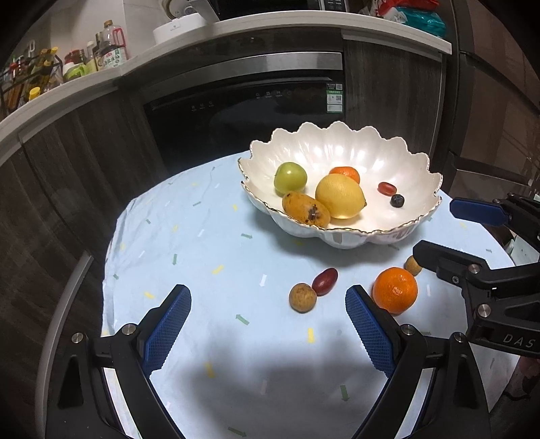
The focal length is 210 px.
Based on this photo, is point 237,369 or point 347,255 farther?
point 347,255

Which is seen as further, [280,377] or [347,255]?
[347,255]

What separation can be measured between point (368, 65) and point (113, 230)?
0.812 metres

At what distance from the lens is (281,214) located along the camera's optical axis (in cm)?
18.3

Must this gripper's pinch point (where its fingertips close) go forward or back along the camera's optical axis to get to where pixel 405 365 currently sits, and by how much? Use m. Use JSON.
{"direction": "back", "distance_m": 0.082}

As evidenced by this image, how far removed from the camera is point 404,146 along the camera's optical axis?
0.274 metres

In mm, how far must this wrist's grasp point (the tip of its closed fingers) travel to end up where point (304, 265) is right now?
101

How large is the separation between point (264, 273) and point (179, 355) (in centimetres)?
12.6

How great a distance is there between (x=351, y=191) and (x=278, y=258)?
113mm

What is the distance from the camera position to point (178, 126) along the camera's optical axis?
53.6 centimetres

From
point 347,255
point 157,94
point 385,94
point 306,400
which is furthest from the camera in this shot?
point 157,94

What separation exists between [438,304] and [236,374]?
215 millimetres

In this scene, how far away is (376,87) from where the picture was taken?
0.398 metres

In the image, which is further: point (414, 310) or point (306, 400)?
point (414, 310)

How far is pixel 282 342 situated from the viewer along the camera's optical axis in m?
0.167

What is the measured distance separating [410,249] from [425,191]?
0.280 feet

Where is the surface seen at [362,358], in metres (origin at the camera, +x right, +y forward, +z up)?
(0.083, 0.142, -0.113)

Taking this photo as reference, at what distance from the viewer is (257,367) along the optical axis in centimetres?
15.1

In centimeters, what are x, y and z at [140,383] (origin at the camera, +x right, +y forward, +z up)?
(-3.9, 4.1, -4.7)

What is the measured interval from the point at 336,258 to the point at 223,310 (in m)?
0.134

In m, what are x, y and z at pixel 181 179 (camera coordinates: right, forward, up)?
(-0.176, 0.394, 0.102)

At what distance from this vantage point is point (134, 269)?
23.7 cm

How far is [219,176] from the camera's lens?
14.94 inches

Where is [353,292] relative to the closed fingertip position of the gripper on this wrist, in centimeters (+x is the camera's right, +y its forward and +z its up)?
(4.7, -2.9, 0.1)

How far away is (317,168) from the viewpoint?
0.343m

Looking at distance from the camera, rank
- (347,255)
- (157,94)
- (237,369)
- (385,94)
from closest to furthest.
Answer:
(237,369) < (347,255) < (385,94) < (157,94)

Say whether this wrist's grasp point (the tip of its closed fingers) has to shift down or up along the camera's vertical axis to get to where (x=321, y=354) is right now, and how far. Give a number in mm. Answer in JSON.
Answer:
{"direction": "down", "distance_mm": 74}
